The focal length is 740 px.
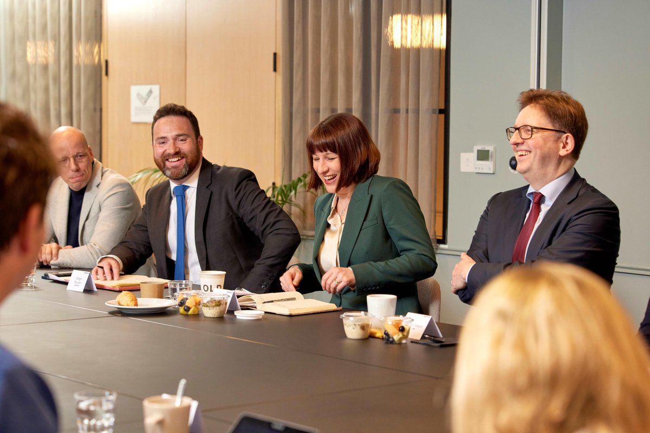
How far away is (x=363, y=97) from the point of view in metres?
5.11

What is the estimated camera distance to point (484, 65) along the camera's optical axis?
4539mm

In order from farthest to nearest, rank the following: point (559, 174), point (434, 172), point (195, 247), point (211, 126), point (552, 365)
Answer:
point (211, 126) → point (434, 172) → point (195, 247) → point (559, 174) → point (552, 365)

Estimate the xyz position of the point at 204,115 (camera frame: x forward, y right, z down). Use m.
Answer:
(6.12, -0.99, -0.83)

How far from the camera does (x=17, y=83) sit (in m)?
7.06

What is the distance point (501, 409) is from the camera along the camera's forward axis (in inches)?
25.2

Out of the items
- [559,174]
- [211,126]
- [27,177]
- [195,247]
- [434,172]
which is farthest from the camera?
[211,126]

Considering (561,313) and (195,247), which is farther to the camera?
(195,247)

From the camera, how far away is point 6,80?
708cm

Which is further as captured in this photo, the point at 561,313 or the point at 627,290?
the point at 627,290

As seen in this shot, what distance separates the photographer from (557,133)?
280 cm

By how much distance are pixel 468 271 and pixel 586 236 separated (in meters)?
0.44

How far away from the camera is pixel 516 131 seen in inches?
113

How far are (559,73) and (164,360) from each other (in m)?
3.19

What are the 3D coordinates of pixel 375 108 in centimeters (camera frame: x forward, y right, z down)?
(504, 34, -73)

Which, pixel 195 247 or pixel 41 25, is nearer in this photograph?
pixel 195 247

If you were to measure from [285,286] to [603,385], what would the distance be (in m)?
2.53

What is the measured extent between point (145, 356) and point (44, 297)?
119cm

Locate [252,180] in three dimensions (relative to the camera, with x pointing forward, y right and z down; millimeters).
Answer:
(3965, -387, -193)

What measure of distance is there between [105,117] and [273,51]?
198 centimetres

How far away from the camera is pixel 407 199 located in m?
3.20

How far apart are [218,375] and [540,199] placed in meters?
1.63

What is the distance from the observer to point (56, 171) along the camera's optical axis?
0.83 meters
